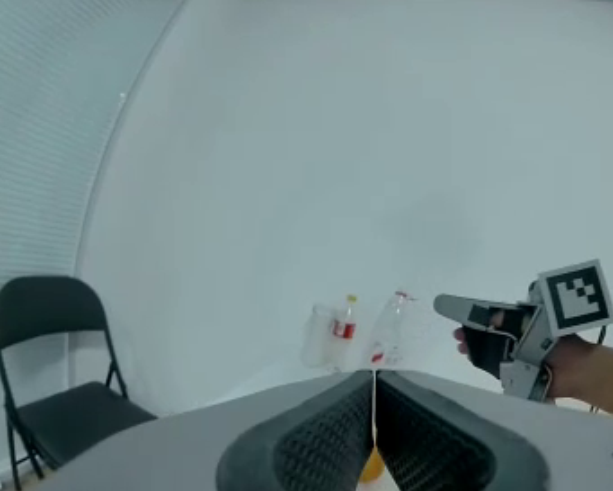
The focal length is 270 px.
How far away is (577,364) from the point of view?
180 mm

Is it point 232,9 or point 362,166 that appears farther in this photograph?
point 232,9

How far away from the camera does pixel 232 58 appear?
117.5 centimetres

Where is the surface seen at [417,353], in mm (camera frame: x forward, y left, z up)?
(759, -333, -342)

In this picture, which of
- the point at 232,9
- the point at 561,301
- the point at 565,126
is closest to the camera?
the point at 561,301

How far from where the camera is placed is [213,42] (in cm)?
121.8

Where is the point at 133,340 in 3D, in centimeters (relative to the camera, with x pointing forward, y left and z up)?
(116.3, 79.9, -42.6)

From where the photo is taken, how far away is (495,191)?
2.369 feet

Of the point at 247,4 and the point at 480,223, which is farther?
the point at 247,4

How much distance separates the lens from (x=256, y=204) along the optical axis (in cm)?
101.0

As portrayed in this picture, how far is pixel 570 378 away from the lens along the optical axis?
0.183 m

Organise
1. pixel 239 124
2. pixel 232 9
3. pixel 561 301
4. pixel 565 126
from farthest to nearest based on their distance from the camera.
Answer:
pixel 232 9 → pixel 239 124 → pixel 565 126 → pixel 561 301

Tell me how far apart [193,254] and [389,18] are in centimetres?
128.7

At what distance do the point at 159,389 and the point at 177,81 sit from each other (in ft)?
4.442

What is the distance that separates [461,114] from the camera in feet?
2.572

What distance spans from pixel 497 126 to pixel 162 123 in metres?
1.392

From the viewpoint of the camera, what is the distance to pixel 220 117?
44.65 inches

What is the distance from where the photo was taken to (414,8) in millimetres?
893

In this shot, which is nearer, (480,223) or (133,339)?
(480,223)

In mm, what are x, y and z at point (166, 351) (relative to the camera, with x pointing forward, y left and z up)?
(1090, 599, -437)

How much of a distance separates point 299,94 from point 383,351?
996 mm

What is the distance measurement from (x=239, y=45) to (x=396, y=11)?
759mm

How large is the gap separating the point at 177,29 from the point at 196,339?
1.314m
